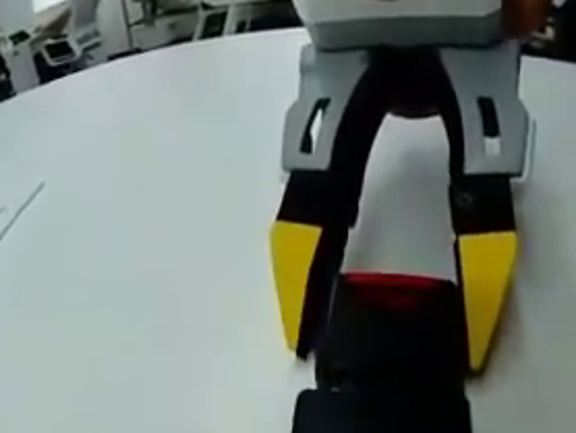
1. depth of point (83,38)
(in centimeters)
351.6 centimeters
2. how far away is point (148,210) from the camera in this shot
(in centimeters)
27.0 centimeters
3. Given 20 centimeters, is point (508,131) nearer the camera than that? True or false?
True
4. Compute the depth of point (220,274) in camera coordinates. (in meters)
0.209 meters
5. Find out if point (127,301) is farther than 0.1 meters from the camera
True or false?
True
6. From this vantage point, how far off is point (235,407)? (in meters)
0.149 meters
